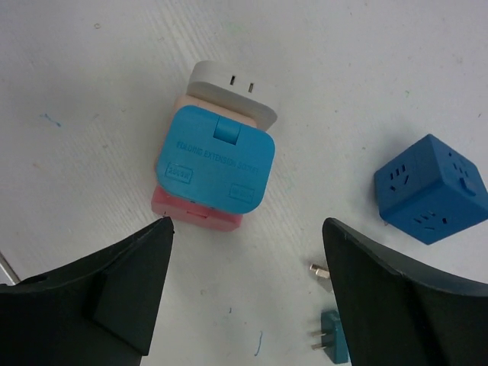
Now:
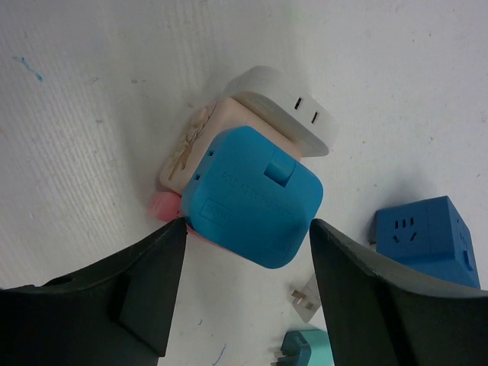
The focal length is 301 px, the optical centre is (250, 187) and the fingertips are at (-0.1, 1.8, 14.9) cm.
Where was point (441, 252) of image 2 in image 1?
[431, 183]
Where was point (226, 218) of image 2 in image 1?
[188, 176]
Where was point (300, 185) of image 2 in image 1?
[250, 141]
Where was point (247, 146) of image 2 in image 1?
[193, 118]
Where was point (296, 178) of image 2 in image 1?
[244, 136]
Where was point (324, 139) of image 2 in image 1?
[265, 102]
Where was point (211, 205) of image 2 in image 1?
[173, 168]
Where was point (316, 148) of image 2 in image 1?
[265, 114]
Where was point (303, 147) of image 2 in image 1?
[258, 118]
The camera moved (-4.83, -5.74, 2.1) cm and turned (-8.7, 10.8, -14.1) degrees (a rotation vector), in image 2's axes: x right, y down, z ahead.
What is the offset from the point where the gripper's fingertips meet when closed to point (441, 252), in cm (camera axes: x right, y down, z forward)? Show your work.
In image 1: (431, 183)
Lens distortion: small
With the camera's turn undone = (431, 183) rotated by (8.7, -10.8, 14.1) degrees = (363, 174)
Parallax in x = 363 − 441 = -78 px
Pixels from centre = 363 − 250 = 113 px
Depth = (focal length × move right − pixels from centre × move ahead) ÷ parallax = (301 × (-4.83) − 113 × 2.1) ÷ (-78) = (-1453.83 − 237.3) ÷ (-78) = -1691.13 ÷ (-78) = 21.7 cm
Right of the camera ≈ 14.0 cm
Down from the camera ≈ 4.8 cm
Offset = (right, down, depth) − fingertips = (14.0, 4.8, 21.7) − (-0.1, 1.8, 14.9) = (14.1, 3.0, 6.8) cm
Would the fingertips close on that exact spot? no
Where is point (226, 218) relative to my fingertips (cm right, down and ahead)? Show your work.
In image 1: (188, 176)
Lens distortion: small
With the camera's turn undone = (188, 176) rotated by (8.7, -10.8, 14.1) degrees = (135, 104)
Parallax in y = 104 − 218 = -114 px
Pixels from centre = 104 − 187 = -83 px
Depth = (focal length × move down − pixels from centre × move ahead) ÷ parallax = (301 × (-5.74) − (-83) × 2.1) ÷ (-114) = (-1727.74 − (-174.3)) ÷ (-114) = -1553.44 ÷ (-114) = 13.6 cm
Right of the camera = (x − centre x) × depth ÷ focal length = (226 − 250) × 13.6 ÷ 301 = -1.1 cm
Down from the camera = (y − centre y) × depth ÷ focal length = (218 − 187) × 13.6 ÷ 301 = 1.4 cm
Offset = (right, down, depth) − fingertips = (-1.1, 1.4, 13.6) − (-0.1, 1.8, 14.9) = (-1.0, -0.4, -1.3) cm
Would the fingertips close on that exact spot? maybe
